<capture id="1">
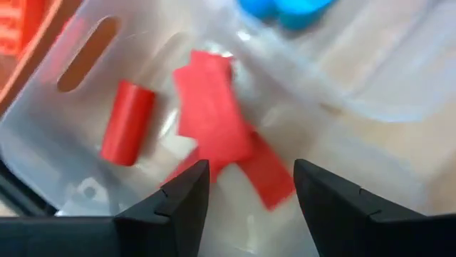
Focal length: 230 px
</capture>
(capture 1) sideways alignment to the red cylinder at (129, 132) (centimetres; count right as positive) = -9.3
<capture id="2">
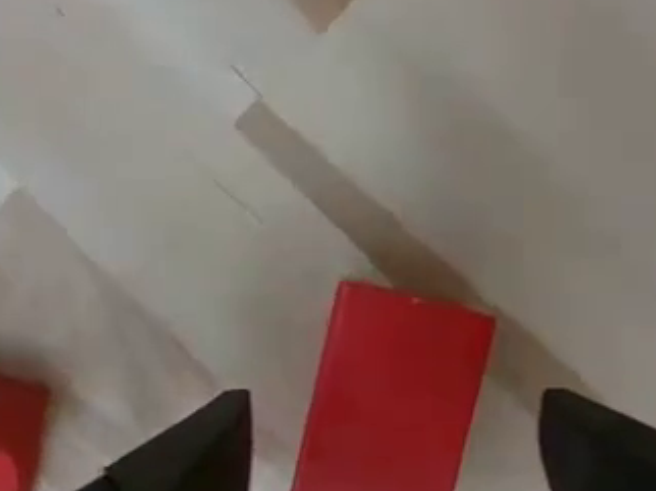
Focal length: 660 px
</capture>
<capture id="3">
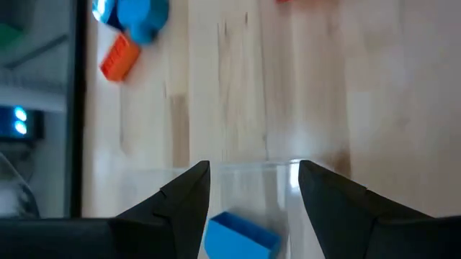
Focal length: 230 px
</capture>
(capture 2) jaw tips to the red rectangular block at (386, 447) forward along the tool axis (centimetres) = 1.2
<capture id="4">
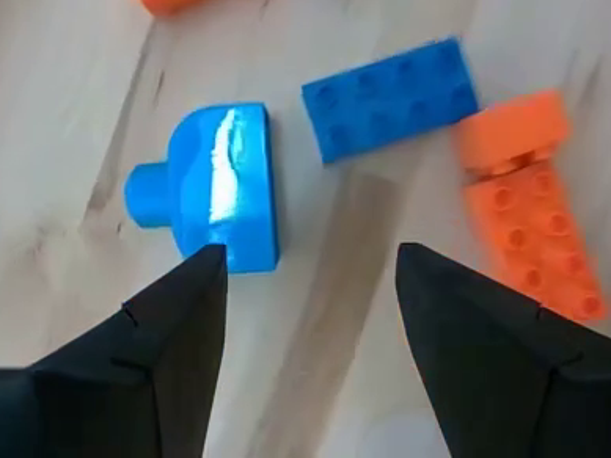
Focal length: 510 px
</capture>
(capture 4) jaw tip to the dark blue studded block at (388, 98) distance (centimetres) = 10.9
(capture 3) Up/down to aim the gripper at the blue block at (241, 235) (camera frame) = down
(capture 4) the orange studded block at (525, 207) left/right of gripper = right
